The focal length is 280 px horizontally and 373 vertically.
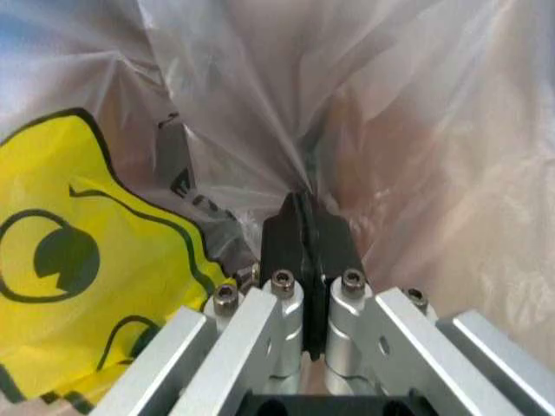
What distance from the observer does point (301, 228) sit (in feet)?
0.381
